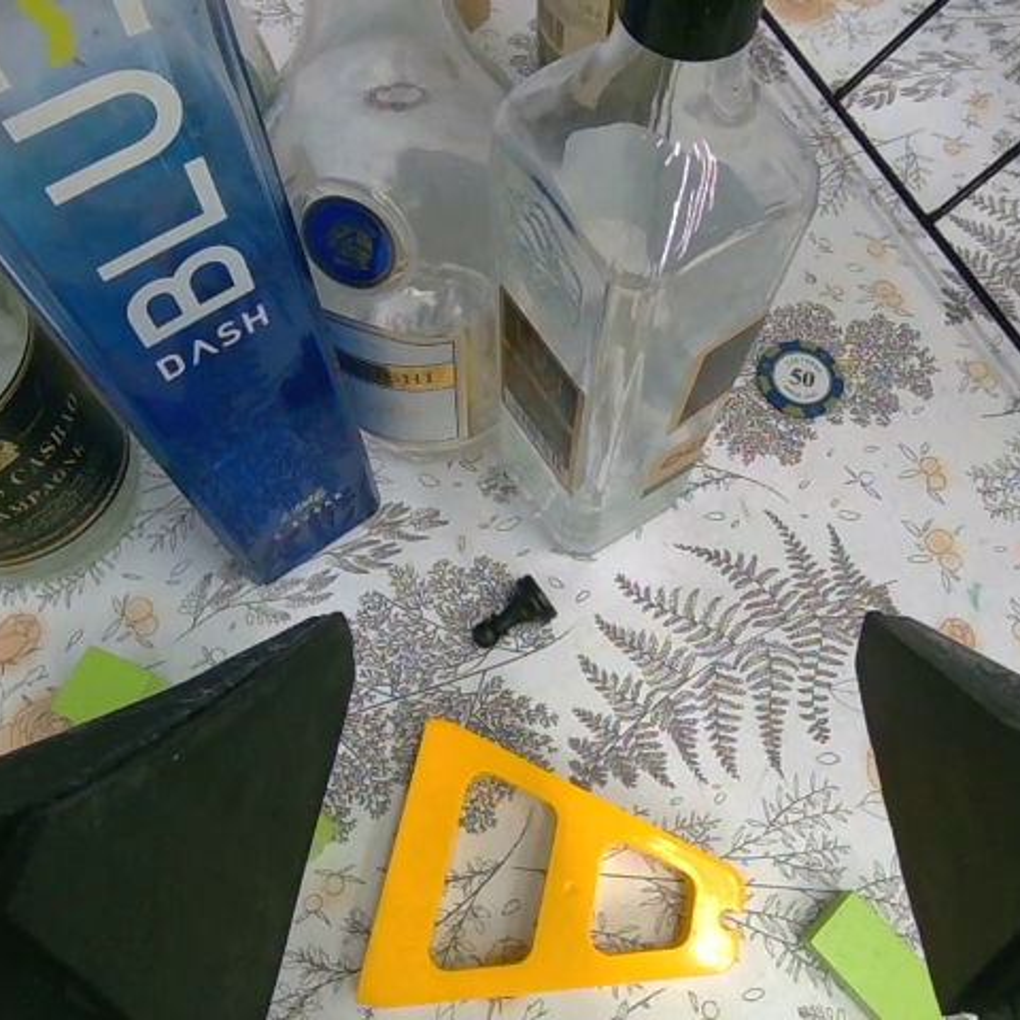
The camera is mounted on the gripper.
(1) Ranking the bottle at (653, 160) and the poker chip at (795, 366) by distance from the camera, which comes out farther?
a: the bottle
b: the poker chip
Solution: b
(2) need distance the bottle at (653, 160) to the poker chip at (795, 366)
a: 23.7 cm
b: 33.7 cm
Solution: a
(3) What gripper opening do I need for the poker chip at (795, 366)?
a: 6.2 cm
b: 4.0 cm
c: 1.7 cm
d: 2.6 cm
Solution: b
